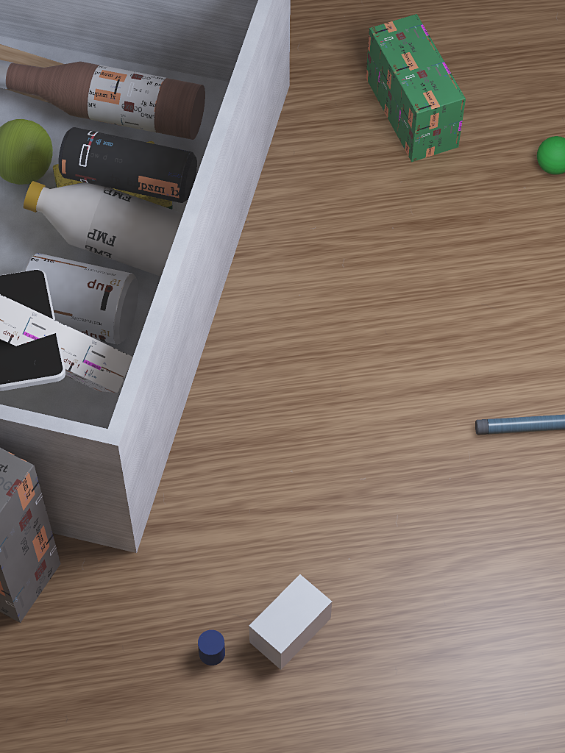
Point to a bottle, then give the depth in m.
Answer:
[112, 95], 1.809 m

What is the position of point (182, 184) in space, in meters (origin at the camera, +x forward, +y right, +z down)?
(1.693, -0.101, -0.193)

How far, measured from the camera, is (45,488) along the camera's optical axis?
1.550 meters

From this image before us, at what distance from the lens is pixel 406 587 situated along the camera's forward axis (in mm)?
1607

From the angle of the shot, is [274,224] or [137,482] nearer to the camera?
[137,482]

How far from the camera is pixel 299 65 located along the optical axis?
1.935 meters

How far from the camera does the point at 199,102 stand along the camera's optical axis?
5.980ft

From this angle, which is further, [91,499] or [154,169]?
[154,169]

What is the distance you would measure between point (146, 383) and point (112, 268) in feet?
1.064

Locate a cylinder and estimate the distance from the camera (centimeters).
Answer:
(211, 647), 154.7 centimeters

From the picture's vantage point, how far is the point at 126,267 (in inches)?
70.45

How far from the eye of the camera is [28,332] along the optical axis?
153.8cm

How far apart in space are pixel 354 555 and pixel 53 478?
0.304 meters

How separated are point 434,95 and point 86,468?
59.7cm

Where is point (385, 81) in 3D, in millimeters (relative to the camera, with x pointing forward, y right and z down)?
(1861, 113, -326)

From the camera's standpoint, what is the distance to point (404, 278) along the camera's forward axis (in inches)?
70.35

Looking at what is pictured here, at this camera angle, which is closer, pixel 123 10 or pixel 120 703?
pixel 120 703

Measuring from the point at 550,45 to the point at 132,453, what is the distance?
2.552 ft

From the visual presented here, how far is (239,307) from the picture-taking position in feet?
5.800
